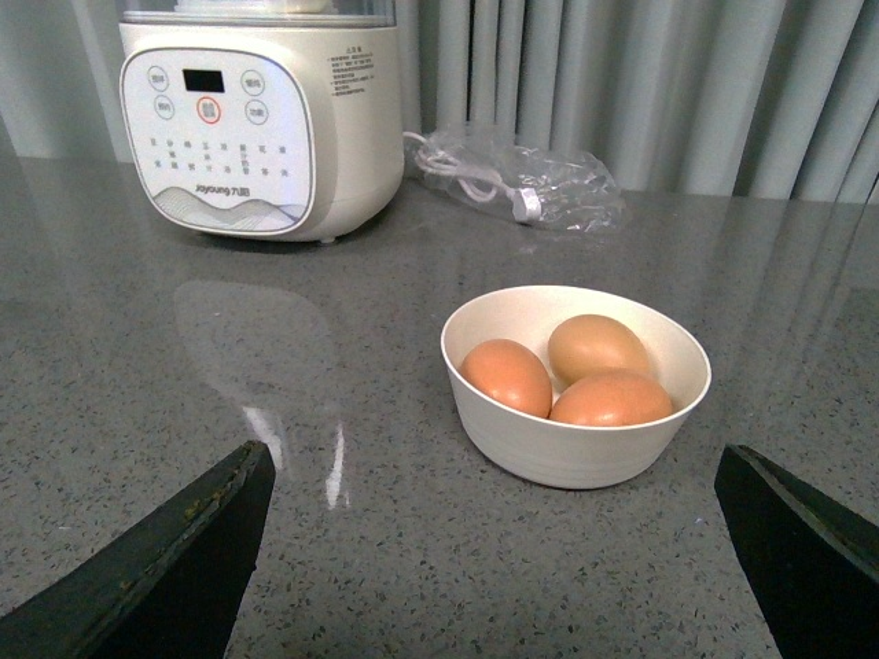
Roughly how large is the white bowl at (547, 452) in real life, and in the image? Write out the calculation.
Physical span: about 10.6 cm
Edges: (452, 387), (708, 387)
Apparent span = 708 - 452 = 256 px
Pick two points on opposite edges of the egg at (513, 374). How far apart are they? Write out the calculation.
Physical span: about 4.2 cm
Edges: (470, 353), (552, 394)
Apparent span = sqrt((552 - 470)^2 + (394 - 353)^2) = 92 px
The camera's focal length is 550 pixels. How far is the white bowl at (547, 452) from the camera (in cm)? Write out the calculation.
Distance from the camera = focal length * physical span / apparent span = 550 * 10.6 / 256 = 22.8 cm
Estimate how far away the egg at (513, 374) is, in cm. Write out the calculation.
Distance from the camera = focal length * physical span / apparent span = 550 * 4.2 / 92 = 25.1 cm
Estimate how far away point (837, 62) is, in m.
0.56
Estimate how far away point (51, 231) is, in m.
0.50
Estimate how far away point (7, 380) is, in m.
0.30
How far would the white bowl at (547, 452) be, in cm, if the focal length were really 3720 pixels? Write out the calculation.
Distance from the camera = focal length * physical span / apparent span = 3720 * 10.6 / 256 = 154.0 cm
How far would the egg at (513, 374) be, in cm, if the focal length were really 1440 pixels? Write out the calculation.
Distance from the camera = focal length * physical span / apparent span = 1440 * 4.2 / 92 = 65.7 cm
